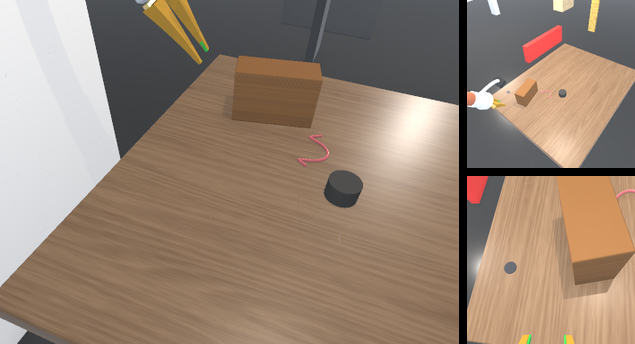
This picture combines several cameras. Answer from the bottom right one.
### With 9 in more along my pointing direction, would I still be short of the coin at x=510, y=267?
no

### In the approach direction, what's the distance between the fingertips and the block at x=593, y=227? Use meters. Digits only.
0.032

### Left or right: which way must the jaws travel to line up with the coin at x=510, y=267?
left

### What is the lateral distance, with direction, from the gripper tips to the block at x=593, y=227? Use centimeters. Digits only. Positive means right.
+4.5

